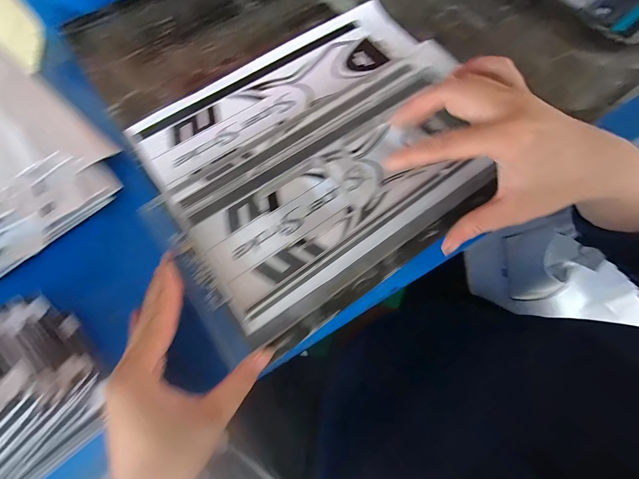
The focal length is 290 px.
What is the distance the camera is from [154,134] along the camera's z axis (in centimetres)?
28.7

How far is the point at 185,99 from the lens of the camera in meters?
0.304

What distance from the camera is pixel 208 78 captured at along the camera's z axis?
31.3 cm

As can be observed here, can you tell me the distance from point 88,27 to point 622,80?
601 millimetres

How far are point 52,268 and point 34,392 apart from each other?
3.85 inches

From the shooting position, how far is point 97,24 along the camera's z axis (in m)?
0.339

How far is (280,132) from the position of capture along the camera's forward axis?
0.280m

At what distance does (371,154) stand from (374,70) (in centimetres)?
10.2

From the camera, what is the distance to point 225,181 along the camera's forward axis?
0.866ft

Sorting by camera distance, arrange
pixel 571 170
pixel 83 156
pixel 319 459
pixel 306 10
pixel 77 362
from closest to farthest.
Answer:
pixel 571 170
pixel 77 362
pixel 83 156
pixel 306 10
pixel 319 459

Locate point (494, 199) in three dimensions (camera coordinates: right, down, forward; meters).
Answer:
(0.130, -0.030, 0.216)

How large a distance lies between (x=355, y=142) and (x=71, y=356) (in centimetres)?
29.9

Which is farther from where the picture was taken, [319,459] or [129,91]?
[319,459]

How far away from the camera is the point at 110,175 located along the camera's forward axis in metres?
0.287

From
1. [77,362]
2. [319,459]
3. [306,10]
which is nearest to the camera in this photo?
[77,362]

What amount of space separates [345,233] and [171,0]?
36.0 cm

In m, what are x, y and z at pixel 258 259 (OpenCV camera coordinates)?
(-0.051, 0.017, 0.239)

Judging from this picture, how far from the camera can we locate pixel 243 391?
199mm

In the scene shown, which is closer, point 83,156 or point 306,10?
point 83,156

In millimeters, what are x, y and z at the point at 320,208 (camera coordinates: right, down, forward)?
(1, -28, 262)

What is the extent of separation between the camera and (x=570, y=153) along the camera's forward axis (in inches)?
7.69

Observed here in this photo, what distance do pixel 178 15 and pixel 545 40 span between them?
1.367ft

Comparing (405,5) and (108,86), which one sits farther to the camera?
(405,5)
